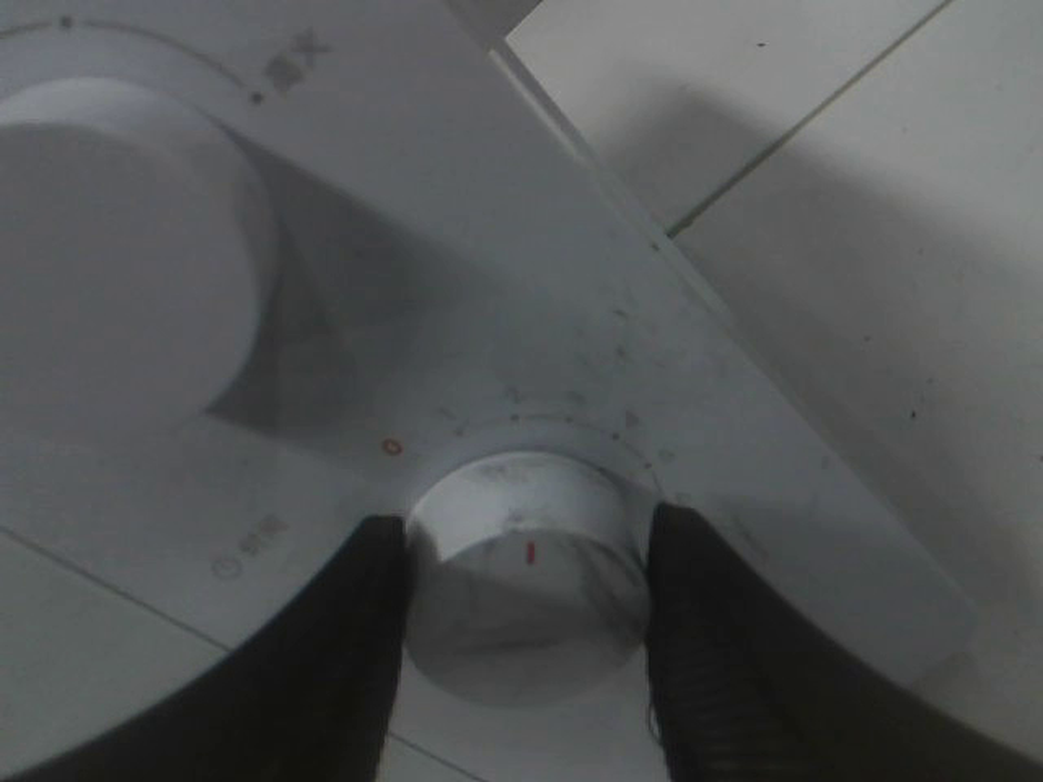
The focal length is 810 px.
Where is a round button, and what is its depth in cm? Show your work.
Position in the image: (139, 235)
Edge pixels: (138, 87), (138, 434)
Span in pixels = 434 - 87 = 347 px
Actual span ≈ 3.9 cm
Distance = focal length * actual span / span in pixels = 810 * 3.9 / 347 = 9.1 cm
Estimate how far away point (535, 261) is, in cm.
11.1
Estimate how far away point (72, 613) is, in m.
0.126
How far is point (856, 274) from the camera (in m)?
0.290
